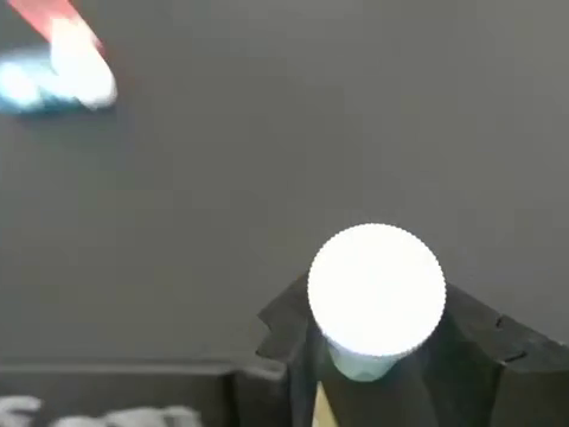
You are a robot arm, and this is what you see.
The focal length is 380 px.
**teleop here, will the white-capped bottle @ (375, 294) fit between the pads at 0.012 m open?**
No.

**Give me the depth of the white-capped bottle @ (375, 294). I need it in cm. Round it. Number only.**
7

